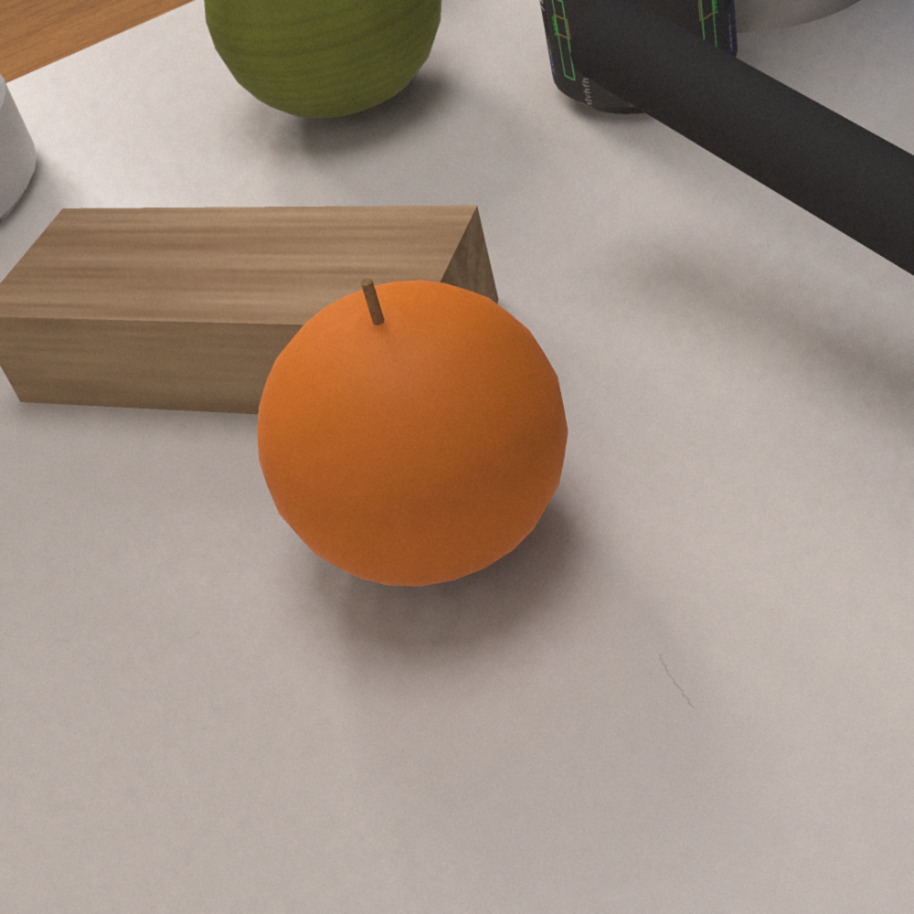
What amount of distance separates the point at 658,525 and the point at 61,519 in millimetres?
156

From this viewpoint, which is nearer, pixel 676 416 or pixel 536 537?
pixel 536 537

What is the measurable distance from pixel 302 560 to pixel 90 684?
0.056 m

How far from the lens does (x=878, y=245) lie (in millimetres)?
298

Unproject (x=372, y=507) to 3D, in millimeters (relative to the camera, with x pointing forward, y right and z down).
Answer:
(274, -17, 10)

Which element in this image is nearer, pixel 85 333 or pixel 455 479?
pixel 455 479

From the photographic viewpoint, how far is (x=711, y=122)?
0.320m

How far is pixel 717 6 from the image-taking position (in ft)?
1.396

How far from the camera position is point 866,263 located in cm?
36.5

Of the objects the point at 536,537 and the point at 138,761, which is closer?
the point at 138,761

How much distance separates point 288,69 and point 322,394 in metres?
0.206

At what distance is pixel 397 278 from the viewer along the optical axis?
0.349m

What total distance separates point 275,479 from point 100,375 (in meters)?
0.113

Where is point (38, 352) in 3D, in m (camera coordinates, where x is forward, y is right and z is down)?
(0.380, -0.117, -0.029)

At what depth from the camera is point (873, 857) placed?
243 millimetres

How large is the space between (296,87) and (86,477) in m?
0.160

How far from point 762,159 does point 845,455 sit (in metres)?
0.071

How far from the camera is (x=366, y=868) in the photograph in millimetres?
262

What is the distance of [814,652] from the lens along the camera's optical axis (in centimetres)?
27.8

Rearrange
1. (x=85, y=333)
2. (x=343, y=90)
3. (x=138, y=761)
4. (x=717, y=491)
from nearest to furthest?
(x=138, y=761), (x=717, y=491), (x=85, y=333), (x=343, y=90)

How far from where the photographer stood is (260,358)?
35.6 centimetres

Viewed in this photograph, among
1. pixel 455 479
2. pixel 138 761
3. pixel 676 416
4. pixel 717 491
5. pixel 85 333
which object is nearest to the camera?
pixel 455 479

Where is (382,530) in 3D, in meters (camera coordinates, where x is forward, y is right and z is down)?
(0.277, -0.015, 0.015)
